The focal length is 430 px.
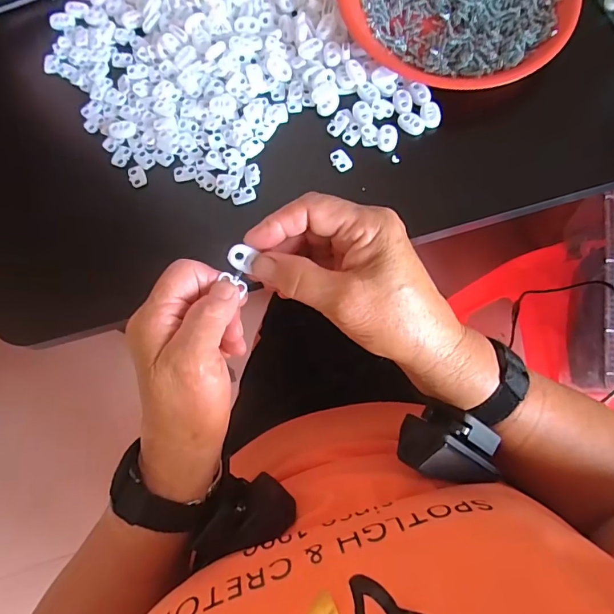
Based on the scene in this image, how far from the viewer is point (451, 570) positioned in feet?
0.616

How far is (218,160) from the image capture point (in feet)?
1.155

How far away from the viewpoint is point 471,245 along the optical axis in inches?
44.25

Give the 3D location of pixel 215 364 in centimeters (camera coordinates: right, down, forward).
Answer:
(-4.7, 3.0, 22.6)

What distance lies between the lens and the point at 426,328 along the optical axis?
238 millimetres

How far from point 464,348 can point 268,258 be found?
124 mm

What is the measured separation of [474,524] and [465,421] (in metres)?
0.061

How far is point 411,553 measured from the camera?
198mm

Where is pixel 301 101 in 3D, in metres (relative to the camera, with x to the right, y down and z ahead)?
(-0.005, -0.173, 0.365)

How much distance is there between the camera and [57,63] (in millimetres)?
388

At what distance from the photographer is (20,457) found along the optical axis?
1.110 m

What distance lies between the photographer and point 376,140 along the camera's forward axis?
347 millimetres

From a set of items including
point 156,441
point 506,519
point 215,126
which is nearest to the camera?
point 506,519

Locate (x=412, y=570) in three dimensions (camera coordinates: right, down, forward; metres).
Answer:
(0.047, 0.116, 0.191)

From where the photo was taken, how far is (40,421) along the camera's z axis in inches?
44.63

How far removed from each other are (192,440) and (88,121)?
0.296 m

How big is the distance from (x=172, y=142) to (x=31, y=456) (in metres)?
1.111

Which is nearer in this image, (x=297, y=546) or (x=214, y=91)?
(x=297, y=546)

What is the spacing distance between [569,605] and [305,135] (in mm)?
335

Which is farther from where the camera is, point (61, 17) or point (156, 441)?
point (61, 17)

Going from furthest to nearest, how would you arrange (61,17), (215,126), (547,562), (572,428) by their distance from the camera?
(61,17), (215,126), (572,428), (547,562)

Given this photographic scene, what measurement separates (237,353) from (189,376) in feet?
0.220

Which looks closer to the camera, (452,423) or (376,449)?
(452,423)
